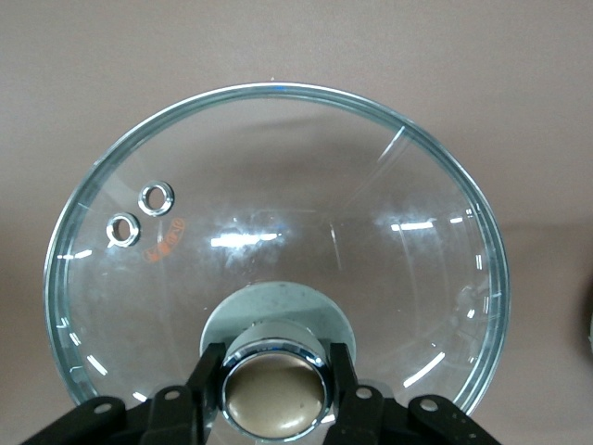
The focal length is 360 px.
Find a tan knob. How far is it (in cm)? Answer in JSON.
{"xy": [274, 394], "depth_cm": 13.7}
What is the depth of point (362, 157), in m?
0.316
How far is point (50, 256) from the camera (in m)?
0.190
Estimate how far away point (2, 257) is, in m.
0.367
